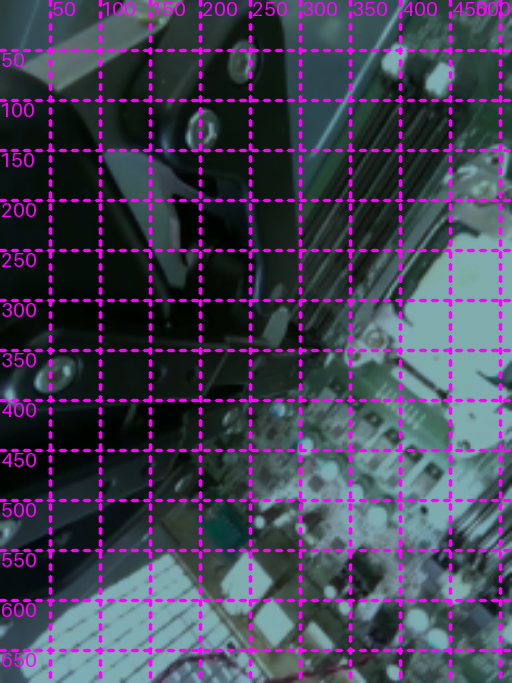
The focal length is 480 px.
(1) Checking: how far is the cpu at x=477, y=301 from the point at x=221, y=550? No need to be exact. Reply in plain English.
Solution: Just about 6 inches.
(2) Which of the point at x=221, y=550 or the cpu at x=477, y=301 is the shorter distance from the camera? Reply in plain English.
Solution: The cpu at x=477, y=301 is nearer.
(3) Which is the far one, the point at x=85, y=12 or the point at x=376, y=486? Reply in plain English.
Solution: The point at x=376, y=486, it's more distant.
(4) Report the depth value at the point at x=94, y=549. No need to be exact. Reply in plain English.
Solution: It's roughly 4 inches from the lens.
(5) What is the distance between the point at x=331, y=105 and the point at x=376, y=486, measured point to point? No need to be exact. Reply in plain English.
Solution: 6 inches or so.
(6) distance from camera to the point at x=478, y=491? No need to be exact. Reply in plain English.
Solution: Looks like 7 inches.
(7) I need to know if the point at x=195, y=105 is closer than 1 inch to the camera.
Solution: no
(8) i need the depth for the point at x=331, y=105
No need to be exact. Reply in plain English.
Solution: It's 8 inches away.
